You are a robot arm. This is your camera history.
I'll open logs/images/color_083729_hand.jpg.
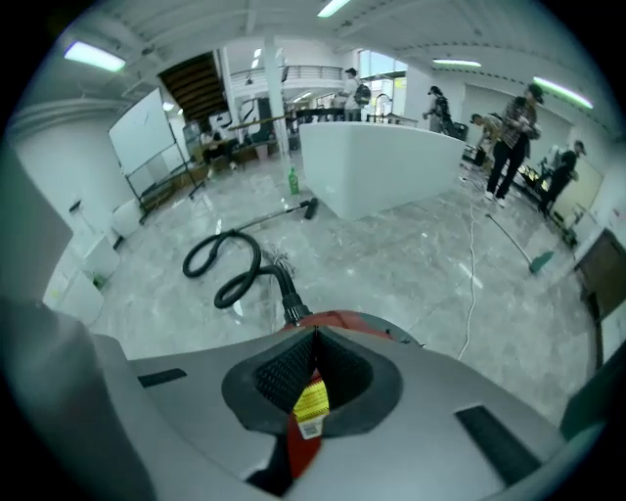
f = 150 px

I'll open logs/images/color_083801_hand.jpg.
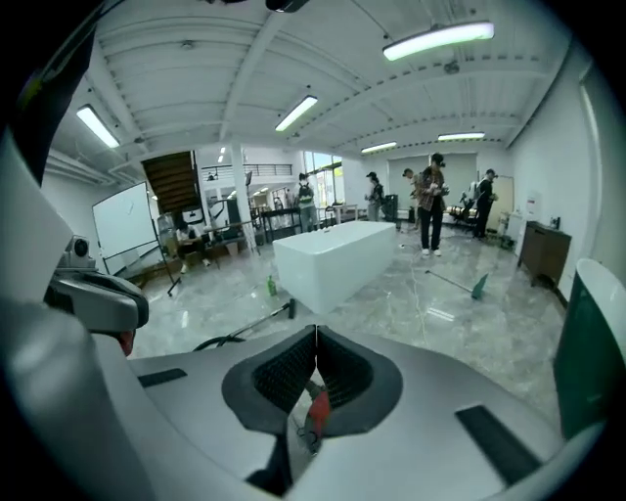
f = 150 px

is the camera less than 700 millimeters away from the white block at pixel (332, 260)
No.
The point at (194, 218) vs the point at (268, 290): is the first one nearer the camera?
No.
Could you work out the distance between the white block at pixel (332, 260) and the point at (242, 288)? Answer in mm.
About 1341 millimeters.
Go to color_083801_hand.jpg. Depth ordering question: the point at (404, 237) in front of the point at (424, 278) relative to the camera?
No.
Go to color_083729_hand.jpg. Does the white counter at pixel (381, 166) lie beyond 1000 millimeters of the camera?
No.
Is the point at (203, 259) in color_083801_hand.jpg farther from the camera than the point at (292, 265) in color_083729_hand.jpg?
Yes.
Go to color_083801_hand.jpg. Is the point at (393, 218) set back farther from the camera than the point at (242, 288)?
Yes.
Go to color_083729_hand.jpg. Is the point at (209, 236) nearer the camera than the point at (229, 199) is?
Yes.
